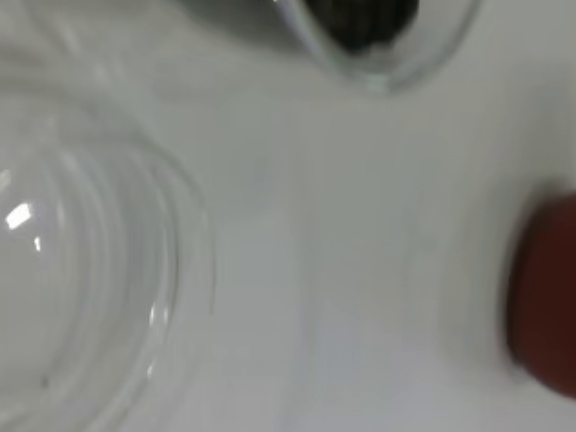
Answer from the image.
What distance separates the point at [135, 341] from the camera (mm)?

277 millimeters

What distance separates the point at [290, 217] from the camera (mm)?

322 millimeters

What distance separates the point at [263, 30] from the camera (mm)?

210 millimeters

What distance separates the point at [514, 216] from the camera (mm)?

448 millimeters

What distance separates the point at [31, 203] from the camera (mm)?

244 millimeters

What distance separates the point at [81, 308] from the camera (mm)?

261 millimeters

